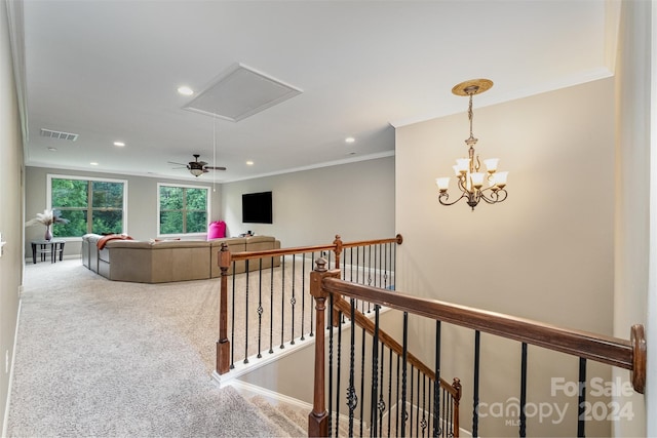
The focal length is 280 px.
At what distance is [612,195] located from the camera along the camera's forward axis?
2434 mm

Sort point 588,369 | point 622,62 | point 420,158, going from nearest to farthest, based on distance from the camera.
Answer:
point 622,62, point 588,369, point 420,158

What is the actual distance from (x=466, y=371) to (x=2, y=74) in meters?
4.61

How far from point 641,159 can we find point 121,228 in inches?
395

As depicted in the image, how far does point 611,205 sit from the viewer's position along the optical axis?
2.44 meters

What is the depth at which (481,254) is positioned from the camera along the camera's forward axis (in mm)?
3127

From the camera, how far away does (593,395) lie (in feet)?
8.42

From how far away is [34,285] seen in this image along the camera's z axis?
4.62 m

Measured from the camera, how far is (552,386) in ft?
9.09

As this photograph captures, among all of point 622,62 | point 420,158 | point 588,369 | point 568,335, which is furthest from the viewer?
point 420,158

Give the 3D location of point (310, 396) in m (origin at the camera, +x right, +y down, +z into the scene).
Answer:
(-0.19, 1.83, 2.92)

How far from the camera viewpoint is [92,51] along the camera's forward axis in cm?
217

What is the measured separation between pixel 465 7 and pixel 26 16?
274 cm

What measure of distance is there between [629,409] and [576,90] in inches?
101

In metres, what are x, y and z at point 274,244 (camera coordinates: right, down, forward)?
(-1.18, 0.56, 6.21)

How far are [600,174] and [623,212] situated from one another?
1.04 metres

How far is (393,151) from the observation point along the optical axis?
5.42m

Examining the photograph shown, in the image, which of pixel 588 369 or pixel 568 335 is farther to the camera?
pixel 588 369

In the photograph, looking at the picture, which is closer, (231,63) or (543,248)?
(231,63)

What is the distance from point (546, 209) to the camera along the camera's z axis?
274cm

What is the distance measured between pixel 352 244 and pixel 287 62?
1912 millimetres

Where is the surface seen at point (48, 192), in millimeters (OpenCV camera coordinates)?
(-6953, -663, 7039)

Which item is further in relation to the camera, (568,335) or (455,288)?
(455,288)
